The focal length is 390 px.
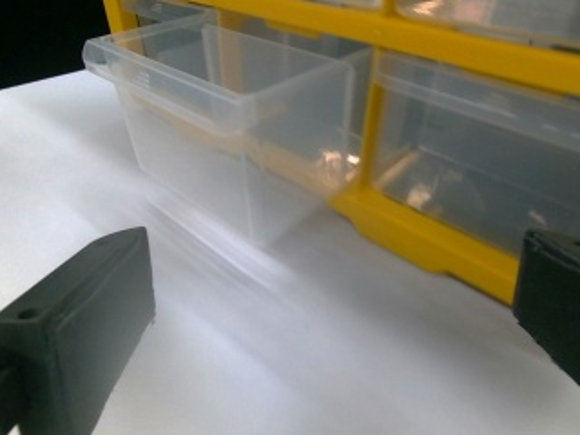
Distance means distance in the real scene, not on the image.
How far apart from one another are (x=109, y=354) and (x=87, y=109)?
1.197 feet

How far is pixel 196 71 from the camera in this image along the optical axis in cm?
25.0

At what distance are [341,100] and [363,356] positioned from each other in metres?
0.120

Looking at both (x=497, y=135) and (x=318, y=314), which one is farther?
(x=318, y=314)

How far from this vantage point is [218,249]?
230mm

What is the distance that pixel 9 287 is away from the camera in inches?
8.10

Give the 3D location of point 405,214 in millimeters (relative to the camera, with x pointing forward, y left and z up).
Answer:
(217, -64, 1)

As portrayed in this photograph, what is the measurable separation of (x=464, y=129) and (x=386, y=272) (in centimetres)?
8.4

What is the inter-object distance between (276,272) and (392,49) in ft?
0.413

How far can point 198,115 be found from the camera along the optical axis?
155 millimetres

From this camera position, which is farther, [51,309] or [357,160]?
[357,160]

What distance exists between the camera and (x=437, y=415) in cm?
15.6

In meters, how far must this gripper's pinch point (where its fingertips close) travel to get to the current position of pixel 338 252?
0.118

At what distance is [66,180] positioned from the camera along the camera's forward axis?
0.284 meters

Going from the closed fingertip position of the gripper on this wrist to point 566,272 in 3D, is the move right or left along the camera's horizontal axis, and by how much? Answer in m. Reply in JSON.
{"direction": "right", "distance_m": 0.043}

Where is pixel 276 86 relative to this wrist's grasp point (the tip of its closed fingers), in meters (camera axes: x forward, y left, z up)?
(0.042, 0.016, 0.060)

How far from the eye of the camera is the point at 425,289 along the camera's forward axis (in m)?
0.207

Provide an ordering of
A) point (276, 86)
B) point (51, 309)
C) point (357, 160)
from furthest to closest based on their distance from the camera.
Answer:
1. point (357, 160)
2. point (276, 86)
3. point (51, 309)

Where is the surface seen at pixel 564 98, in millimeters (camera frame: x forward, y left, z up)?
(142, -101, 44)

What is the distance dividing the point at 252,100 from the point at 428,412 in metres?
0.141

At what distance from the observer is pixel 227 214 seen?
20.1 cm

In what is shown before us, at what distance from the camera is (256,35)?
23.8 centimetres

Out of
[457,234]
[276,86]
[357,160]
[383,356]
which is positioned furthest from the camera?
[357,160]

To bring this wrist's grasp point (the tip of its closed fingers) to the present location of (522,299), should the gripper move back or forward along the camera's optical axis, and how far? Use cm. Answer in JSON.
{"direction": "back", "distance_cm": 2.4}

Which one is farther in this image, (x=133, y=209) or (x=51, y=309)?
(x=133, y=209)

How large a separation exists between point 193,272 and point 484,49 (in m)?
0.173

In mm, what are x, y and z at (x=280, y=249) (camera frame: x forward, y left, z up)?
(231, 6, -19)
